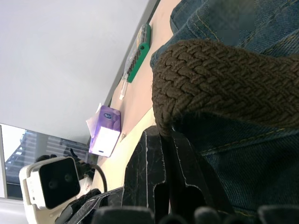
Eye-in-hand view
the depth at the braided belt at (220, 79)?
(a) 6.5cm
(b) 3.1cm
a
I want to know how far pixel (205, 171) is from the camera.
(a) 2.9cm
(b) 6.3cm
b
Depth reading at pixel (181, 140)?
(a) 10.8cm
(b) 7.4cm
b
